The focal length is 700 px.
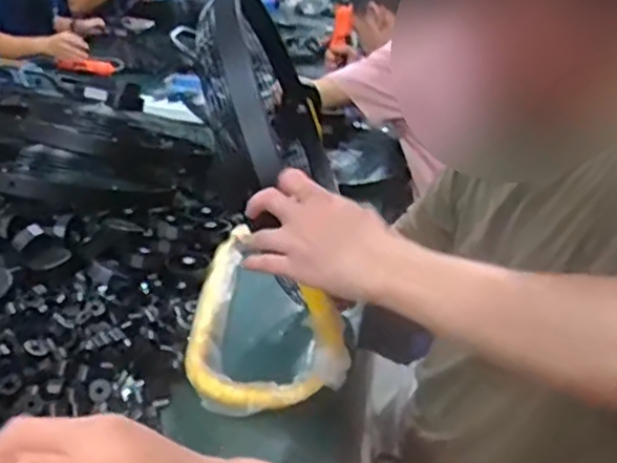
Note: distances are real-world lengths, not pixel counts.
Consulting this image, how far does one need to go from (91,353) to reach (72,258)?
291mm

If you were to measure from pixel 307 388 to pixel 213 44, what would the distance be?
1.336ft

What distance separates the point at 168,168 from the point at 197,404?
74.6 cm

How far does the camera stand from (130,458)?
340 mm

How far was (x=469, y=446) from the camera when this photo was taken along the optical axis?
886 mm

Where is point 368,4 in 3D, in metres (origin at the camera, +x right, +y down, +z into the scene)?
(0.152, -0.580, 1.819)

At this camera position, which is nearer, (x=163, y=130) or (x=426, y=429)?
(x=426, y=429)

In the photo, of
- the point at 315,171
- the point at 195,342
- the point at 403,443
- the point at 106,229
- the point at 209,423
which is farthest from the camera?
the point at 315,171

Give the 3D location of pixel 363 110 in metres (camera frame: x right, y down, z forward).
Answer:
(0.125, -0.277, 1.629)

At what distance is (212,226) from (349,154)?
0.631 meters

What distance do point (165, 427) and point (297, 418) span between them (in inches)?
6.72

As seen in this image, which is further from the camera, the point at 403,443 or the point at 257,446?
the point at 403,443

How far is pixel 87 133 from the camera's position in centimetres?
129.1

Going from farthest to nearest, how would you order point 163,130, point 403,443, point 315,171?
point 163,130 → point 315,171 → point 403,443

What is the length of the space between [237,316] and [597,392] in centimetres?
64.5

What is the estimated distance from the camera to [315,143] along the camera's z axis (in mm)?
1254

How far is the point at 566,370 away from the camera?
489 millimetres

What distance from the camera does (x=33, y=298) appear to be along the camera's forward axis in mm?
913

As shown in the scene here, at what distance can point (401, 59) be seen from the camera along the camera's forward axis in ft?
5.006

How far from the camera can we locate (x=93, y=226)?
118.7 cm

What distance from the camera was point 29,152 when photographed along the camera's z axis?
1233mm

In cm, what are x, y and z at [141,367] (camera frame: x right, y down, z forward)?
(-20.8, 16.9, 85.8)

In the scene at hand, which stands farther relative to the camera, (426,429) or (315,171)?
(315,171)
